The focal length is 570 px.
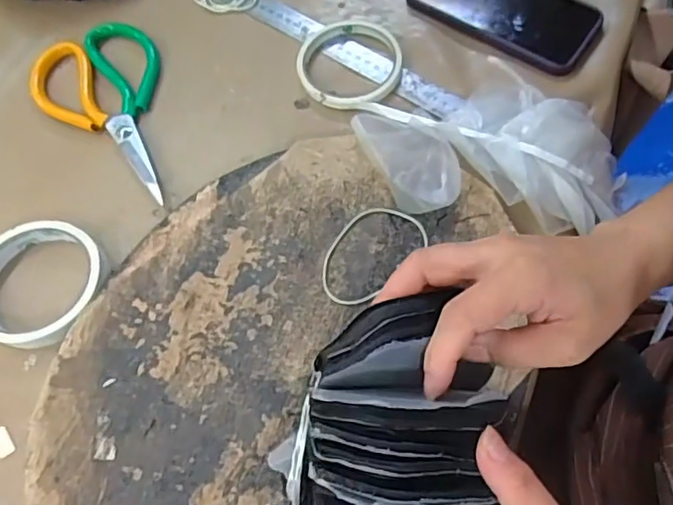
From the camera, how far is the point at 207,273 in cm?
42.5

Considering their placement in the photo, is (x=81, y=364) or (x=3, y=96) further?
(x=3, y=96)

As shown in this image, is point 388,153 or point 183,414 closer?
point 183,414

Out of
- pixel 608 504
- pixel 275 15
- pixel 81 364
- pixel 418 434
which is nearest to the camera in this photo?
pixel 418 434

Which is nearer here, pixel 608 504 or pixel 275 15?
pixel 608 504

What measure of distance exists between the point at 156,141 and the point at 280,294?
0.582ft

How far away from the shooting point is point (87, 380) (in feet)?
1.329

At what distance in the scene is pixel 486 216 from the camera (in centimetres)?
40.6

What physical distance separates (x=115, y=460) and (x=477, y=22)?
1.421 feet

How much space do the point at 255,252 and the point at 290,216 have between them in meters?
0.036

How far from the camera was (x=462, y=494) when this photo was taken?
0.788 feet

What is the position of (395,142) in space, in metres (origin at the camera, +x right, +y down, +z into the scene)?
(0.047, -0.083, 0.436)

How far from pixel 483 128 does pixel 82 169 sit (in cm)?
31.4

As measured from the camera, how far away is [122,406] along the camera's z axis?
1.293 ft

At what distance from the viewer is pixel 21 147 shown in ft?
1.661

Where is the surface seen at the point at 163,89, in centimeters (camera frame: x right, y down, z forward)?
(-13.7, -13.4, 51.8)

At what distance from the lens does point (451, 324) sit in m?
0.256

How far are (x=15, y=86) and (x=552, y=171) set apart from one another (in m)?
0.433

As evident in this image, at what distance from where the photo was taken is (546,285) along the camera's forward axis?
0.832ft

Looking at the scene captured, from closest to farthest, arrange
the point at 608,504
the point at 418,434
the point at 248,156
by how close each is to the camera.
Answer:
the point at 418,434
the point at 608,504
the point at 248,156

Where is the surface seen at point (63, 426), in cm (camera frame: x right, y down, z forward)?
(-16.6, 11.0, 39.6)

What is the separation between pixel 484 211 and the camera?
16.08 inches

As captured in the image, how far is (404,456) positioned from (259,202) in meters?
0.250
